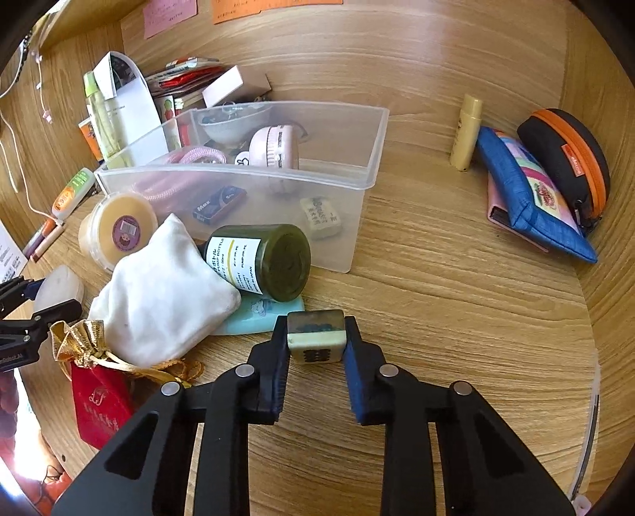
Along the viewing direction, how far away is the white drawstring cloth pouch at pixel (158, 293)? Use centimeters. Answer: about 11.1 cm
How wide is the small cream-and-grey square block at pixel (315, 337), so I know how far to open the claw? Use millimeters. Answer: about 25 mm
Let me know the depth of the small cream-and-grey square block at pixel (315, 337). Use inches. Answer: about 3.9 in
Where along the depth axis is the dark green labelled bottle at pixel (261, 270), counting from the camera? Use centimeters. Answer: about 11.3 cm
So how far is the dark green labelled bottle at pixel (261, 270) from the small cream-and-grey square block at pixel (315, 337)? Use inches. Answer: about 1.6 in
